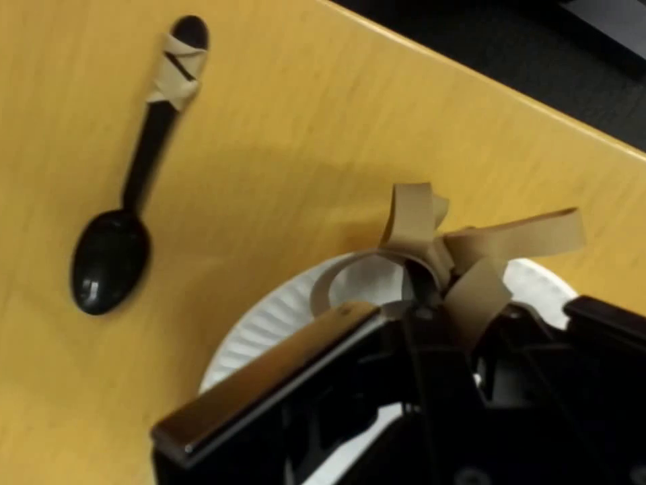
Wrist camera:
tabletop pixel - [249, 155]
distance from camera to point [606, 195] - 237 mm
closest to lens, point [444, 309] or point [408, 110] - point [444, 309]
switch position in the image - switch not visible
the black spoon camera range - 258 mm
